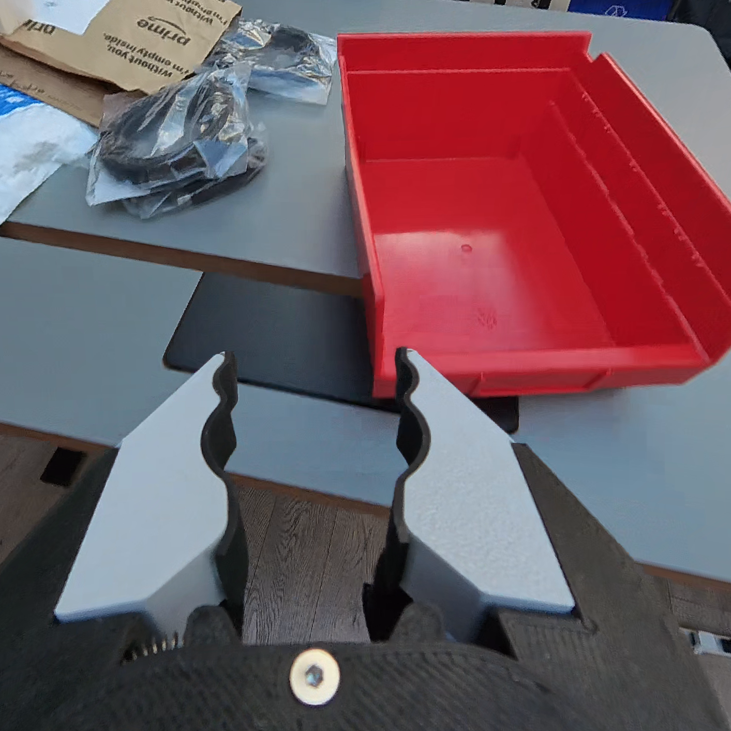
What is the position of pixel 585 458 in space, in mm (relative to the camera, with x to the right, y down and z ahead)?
(142, 62, 286)

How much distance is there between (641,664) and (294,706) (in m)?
0.05

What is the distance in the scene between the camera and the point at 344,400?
291 millimetres

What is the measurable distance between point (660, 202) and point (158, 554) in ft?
1.19

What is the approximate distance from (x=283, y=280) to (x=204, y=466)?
294mm

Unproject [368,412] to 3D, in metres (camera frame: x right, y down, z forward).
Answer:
(0.000, 0.033, 0.287)

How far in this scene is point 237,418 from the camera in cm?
27.3

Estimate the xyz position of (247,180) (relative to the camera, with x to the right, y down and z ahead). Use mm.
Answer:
(-115, -176, 399)

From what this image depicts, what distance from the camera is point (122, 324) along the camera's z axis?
30.4 centimetres

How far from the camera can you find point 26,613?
54mm

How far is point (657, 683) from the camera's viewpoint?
0.06 metres

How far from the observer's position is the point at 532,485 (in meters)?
0.08

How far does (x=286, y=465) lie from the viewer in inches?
10.23

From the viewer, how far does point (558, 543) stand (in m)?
0.07

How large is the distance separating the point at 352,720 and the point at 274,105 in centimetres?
55.8

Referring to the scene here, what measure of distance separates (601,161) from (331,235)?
0.723ft

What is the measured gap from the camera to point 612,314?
34.2 cm

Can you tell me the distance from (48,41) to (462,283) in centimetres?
51.3
